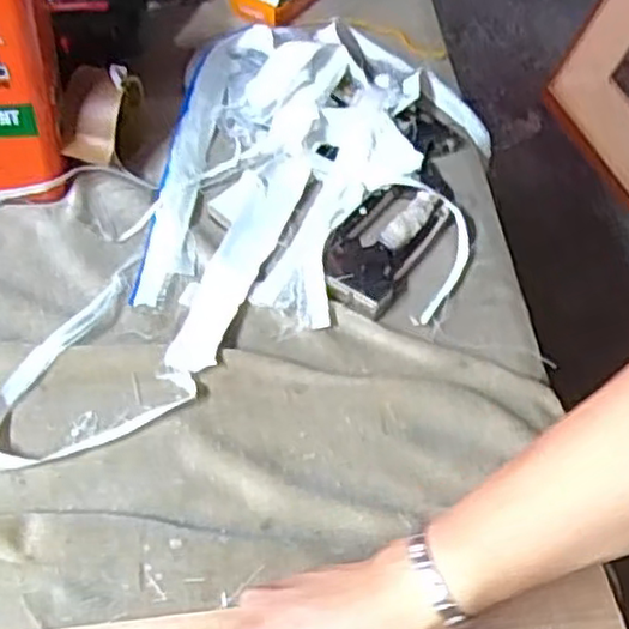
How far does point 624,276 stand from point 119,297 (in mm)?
1297

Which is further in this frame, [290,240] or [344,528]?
[290,240]

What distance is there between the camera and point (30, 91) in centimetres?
68.9

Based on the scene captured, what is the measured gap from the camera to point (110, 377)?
2.153 feet

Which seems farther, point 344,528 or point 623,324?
point 623,324

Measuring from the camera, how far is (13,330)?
683mm

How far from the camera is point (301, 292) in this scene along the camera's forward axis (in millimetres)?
725

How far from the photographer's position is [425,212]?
77.7cm

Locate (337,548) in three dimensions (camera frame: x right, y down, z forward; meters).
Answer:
(0.016, 0.163, 0.595)

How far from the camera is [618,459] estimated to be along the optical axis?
39.8cm

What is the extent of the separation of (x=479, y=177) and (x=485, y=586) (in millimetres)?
498

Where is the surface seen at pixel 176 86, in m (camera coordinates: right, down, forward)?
(-0.146, -0.238, 0.921)

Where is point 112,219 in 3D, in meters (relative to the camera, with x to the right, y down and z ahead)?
(-0.180, -0.083, 0.767)

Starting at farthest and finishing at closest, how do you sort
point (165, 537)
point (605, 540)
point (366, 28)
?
point (366, 28) → point (165, 537) → point (605, 540)

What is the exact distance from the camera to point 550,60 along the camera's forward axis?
7.184 ft

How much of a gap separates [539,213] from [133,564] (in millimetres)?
1476

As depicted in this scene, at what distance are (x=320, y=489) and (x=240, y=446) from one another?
69 mm

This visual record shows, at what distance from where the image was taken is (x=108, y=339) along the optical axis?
0.682m

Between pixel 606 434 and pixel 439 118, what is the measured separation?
21.00 inches

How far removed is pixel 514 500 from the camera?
0.411 m

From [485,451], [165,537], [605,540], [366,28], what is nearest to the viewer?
[605,540]

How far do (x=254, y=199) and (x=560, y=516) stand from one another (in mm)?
458

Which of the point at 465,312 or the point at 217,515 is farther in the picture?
the point at 465,312
